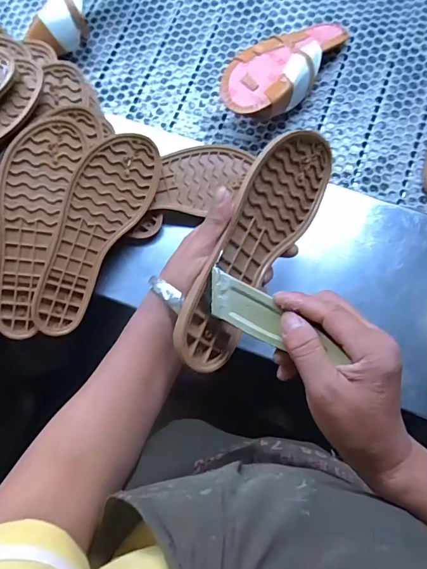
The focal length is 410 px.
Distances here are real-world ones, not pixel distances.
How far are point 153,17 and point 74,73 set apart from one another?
0.20 meters

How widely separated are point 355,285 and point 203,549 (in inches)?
14.81

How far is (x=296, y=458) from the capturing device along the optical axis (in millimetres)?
396

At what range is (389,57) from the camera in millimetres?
577

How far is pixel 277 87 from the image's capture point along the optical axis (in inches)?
19.84

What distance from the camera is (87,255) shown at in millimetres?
485

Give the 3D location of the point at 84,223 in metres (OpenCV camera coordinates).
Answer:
(-0.149, -0.070, 0.477)

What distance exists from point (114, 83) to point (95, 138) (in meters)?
0.17

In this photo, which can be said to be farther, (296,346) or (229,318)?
(229,318)

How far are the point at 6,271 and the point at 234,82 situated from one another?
353 millimetres

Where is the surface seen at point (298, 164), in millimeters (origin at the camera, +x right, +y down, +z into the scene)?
(80, -114, 390)

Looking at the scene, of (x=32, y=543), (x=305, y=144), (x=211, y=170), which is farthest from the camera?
(x=211, y=170)

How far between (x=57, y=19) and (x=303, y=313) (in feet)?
1.74

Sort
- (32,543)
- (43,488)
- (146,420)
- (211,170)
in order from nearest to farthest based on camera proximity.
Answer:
(32,543), (43,488), (146,420), (211,170)

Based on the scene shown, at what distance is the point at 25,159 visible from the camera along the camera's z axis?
456 mm

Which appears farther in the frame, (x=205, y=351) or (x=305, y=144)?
(x=305, y=144)

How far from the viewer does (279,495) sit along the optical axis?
0.848 feet

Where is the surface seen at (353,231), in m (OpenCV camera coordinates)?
(0.177, -0.067, 0.523)

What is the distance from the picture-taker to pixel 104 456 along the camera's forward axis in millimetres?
304

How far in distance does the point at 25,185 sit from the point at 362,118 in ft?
1.45

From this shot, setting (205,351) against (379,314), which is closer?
(205,351)

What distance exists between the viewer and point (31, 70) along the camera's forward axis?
47.2 centimetres

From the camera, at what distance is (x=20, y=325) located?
48.0 cm
